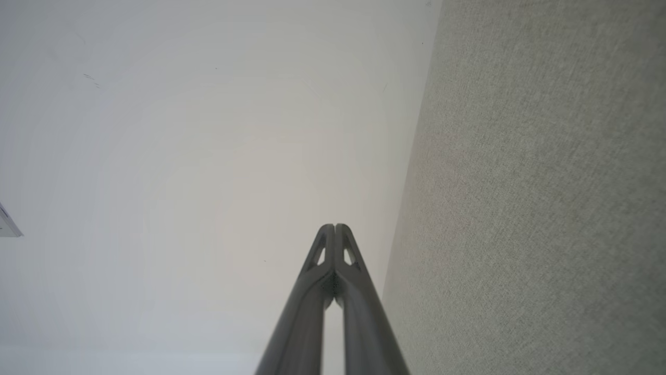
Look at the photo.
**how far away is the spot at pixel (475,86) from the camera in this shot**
About 219 mm.

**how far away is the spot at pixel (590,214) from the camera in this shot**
About 123 mm.

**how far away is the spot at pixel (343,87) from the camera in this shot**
About 493 mm.

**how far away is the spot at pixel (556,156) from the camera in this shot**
About 141 mm.

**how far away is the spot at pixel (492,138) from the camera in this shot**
About 196 mm.

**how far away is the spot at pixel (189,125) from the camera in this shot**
About 488 mm.

